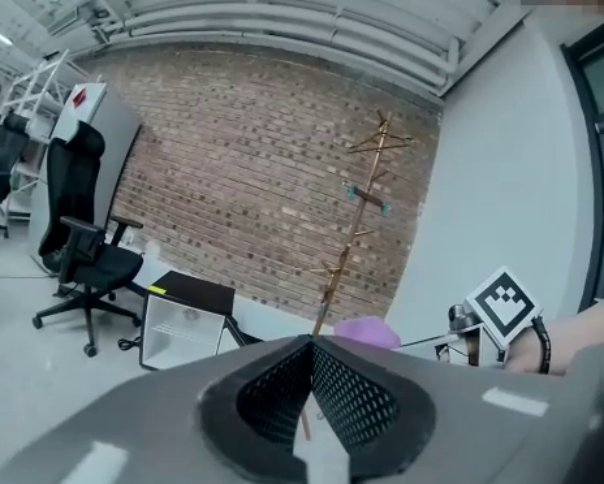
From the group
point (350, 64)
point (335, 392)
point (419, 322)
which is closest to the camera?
point (335, 392)

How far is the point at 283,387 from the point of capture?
8.1 centimetres

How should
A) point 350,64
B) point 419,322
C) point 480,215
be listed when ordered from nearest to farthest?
point 480,215 < point 419,322 < point 350,64

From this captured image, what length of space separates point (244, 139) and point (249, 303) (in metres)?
1.27

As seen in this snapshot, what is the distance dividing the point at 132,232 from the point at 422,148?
8.523ft

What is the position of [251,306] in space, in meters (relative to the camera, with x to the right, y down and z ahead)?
(-0.386, 0.493, 1.443)

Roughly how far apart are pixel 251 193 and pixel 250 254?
456 millimetres

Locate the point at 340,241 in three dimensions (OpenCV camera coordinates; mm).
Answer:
(284, -5, 1432)

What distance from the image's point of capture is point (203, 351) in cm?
93.3

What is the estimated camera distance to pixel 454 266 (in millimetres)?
935

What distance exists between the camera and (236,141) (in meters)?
1.41

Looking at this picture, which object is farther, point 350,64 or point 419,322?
point 350,64

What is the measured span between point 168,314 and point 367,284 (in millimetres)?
1337

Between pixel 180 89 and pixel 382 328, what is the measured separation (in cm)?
227.2

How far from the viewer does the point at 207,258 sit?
1.43 meters

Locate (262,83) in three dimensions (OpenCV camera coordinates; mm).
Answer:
(-347, -1341, 1390)

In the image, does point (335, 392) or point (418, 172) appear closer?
point (335, 392)

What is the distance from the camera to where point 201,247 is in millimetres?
1431

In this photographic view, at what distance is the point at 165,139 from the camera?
1.40 metres

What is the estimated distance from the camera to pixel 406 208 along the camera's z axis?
4.683 ft

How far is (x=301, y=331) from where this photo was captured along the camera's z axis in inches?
57.17

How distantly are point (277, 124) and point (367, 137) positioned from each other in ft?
2.35

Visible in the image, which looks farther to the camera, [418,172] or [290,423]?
[418,172]
